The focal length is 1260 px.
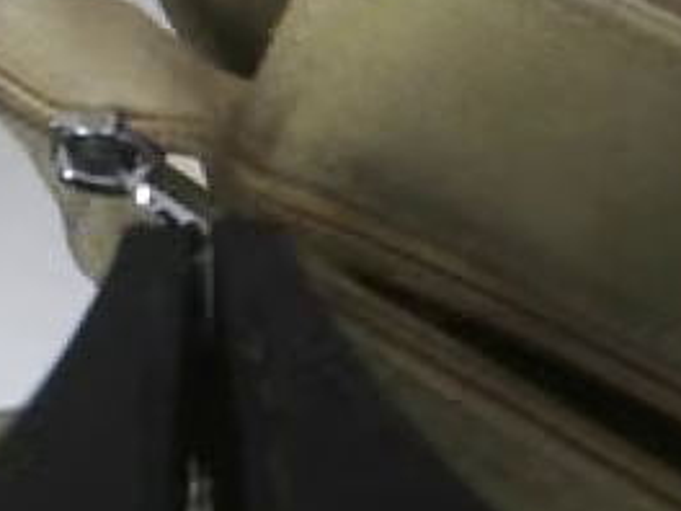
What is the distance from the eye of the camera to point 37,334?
38.3 centimetres

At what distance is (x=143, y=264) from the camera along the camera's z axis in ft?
0.349

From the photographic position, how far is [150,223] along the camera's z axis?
0.116m

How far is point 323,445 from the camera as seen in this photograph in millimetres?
84

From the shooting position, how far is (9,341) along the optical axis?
38.5 cm

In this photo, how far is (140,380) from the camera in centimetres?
9.0
